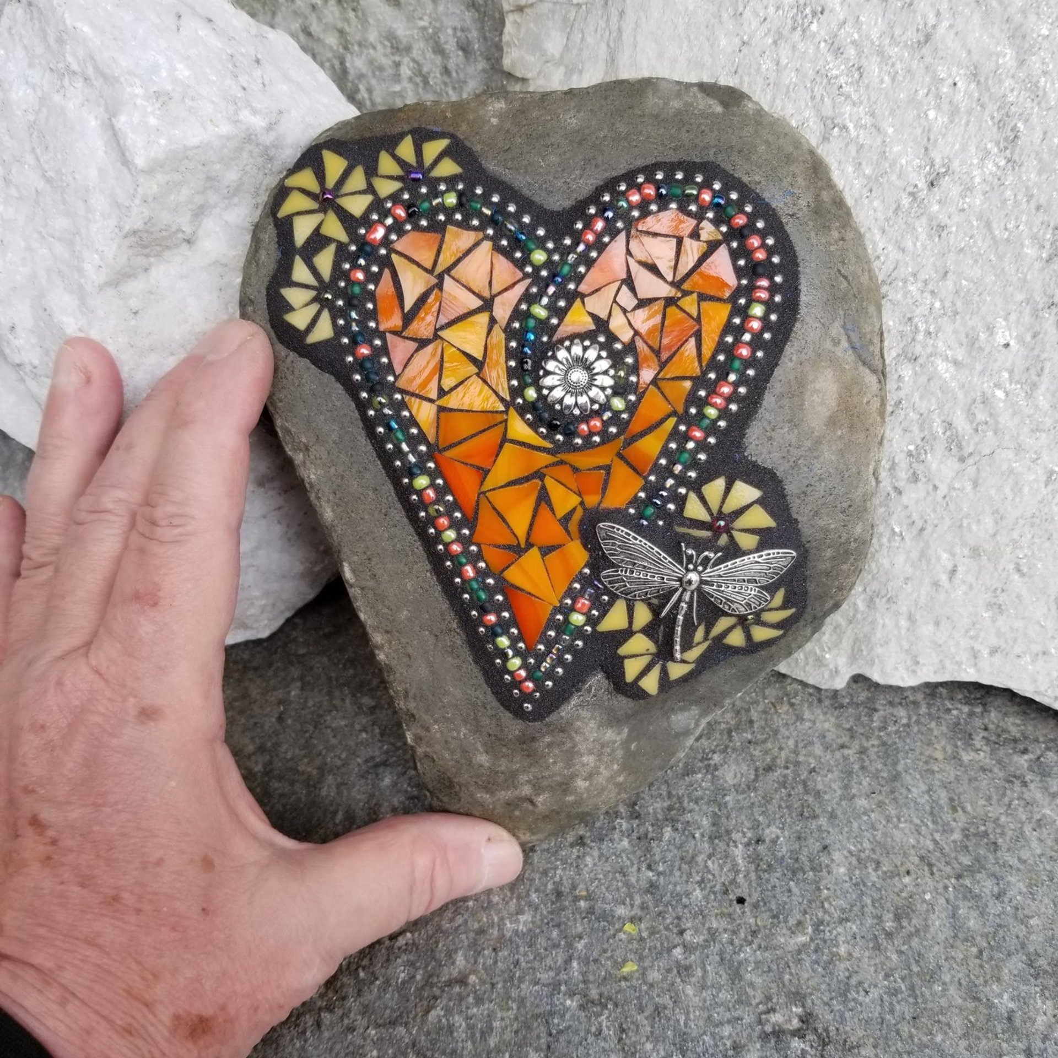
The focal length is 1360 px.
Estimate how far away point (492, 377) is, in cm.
39.6
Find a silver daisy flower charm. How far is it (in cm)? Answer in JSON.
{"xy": [577, 378], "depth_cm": 39.4}
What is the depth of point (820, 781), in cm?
46.3
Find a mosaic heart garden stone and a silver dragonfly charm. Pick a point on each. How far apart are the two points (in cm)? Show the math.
Mosaic heart garden stone: pixel (571, 419), depth: about 39.6 cm
Silver dragonfly charm: pixel (689, 577), depth: about 39.4 cm
Offset in the image plane: about 5.7 cm
Depth offset = 39.6 - 39.4 = 0.2 cm
Straight-line distance = sqrt(offset in the image plane^2 + depth offset^2) = sqrt(5.7^2 + 0.2^2) = 5.7 cm
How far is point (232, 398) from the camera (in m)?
0.40
